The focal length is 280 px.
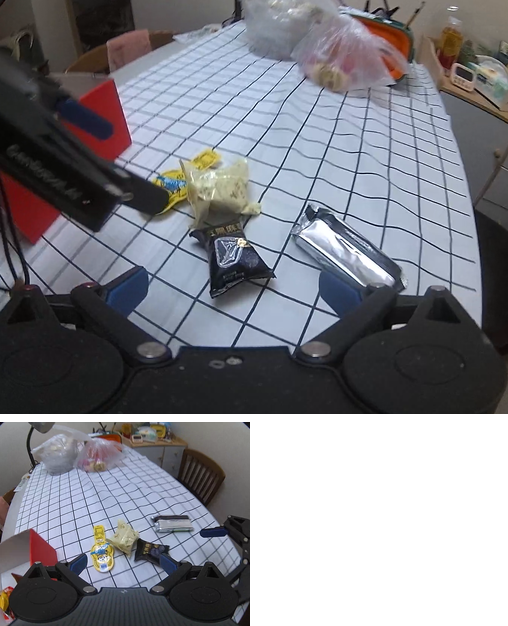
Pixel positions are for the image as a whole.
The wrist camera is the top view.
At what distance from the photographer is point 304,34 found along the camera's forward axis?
0.559 m

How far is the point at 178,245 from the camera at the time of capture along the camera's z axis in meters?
0.264

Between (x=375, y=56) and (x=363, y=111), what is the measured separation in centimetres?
10.9

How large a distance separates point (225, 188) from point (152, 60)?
0.568 metres

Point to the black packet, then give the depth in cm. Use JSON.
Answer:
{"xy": [235, 256], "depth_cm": 22.6}

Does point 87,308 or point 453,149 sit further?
point 453,149

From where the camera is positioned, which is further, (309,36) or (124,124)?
(309,36)

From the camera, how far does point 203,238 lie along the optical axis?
0.803 ft

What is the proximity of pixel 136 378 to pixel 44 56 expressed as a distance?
2301 millimetres

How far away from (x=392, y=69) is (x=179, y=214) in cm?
50.6

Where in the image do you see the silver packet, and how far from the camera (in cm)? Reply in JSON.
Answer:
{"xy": [346, 249], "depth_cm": 23.8}

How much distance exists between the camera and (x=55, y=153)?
0.277 ft

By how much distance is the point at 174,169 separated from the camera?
1.058ft

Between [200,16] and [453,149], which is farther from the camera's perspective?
[200,16]

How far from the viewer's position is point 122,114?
33.3cm

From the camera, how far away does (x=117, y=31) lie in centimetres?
260.9

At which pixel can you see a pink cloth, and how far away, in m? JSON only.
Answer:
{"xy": [128, 47], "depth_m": 0.748}

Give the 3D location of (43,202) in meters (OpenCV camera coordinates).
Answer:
(-0.237, -0.005, 0.251)

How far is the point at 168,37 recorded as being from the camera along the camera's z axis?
797 mm

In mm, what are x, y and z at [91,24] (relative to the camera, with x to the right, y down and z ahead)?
(-1983, -2287, 2492)
